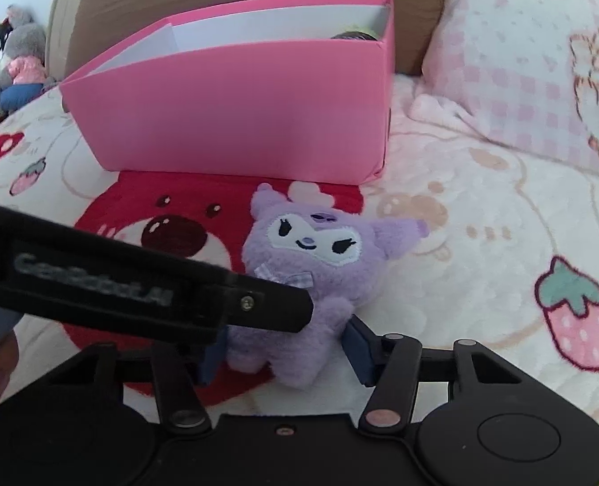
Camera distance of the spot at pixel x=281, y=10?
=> 12.3 in, roughly.
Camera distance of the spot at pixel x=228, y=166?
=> 10.2 in, roughly.
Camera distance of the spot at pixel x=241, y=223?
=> 8.7 in, roughly.
